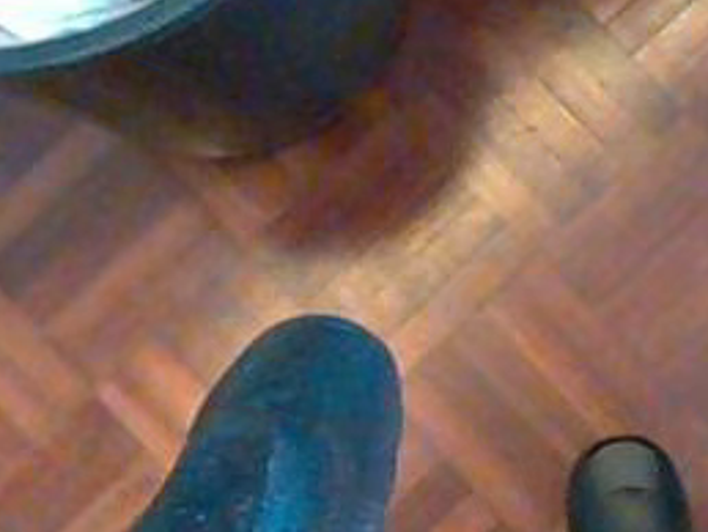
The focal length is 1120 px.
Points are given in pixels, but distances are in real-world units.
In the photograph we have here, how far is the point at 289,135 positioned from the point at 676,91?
22.7cm

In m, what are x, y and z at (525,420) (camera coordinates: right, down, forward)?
(0.099, 0.090, 0.634)

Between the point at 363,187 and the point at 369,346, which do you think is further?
the point at 363,187

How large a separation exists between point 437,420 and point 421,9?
24.6 cm

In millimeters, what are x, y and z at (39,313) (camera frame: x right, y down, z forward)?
(-181, 29, 692)

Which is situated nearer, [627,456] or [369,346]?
[369,346]

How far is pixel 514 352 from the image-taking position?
64.0 centimetres

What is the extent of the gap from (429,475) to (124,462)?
0.582 feet

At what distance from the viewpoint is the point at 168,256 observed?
68.3 cm

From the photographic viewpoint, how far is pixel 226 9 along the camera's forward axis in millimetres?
411

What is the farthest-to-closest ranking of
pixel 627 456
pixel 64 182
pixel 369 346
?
pixel 64 182 > pixel 627 456 > pixel 369 346

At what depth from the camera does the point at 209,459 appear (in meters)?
0.076

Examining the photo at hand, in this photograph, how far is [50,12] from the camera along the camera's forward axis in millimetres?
515

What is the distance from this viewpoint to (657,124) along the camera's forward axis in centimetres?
64.1

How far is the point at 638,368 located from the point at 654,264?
0.062 m

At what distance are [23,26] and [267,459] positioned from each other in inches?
18.61

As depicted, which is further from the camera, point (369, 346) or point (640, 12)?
point (640, 12)

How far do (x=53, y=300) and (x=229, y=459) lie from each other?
0.639m

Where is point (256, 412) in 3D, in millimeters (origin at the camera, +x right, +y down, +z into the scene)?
(-7, 11, 81)

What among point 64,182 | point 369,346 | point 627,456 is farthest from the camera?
point 64,182

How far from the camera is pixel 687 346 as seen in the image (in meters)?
0.622

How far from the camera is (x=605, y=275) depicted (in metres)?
0.636

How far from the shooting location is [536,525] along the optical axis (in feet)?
2.050
